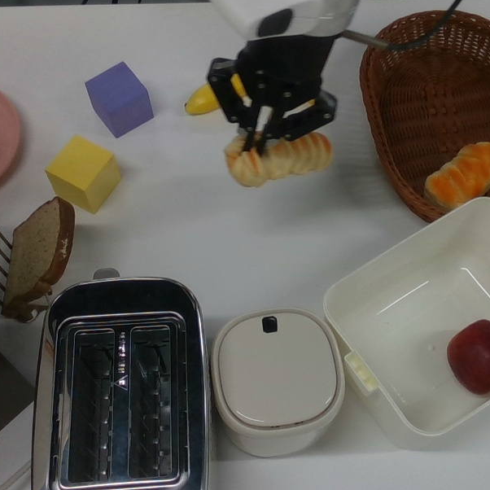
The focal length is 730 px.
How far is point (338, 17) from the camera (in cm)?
59.0
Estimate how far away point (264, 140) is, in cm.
73.0
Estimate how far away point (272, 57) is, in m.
0.62
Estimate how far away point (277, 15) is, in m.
0.56
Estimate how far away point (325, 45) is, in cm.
62.0
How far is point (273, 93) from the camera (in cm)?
68.4
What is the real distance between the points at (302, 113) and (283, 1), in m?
0.17
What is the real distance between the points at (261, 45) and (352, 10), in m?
0.08
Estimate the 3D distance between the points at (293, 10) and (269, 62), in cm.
7.0
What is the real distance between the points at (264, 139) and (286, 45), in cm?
13.2
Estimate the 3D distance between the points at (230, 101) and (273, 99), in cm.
4.2
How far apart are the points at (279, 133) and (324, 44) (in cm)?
12.5
